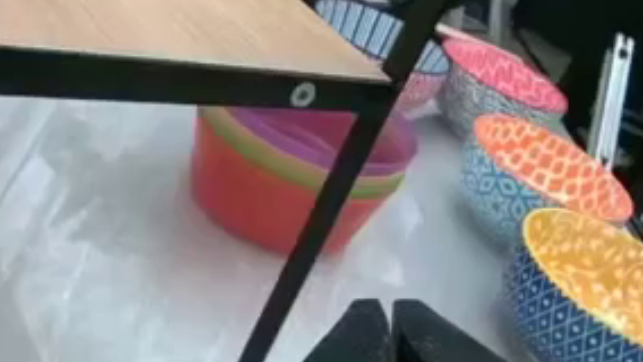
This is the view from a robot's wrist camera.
the spot at [16, 304] observed depth: 27.6 cm
the spot at [234, 130] observed depth: 34.3 cm
the spot at [59, 259] observed depth: 30.4 cm
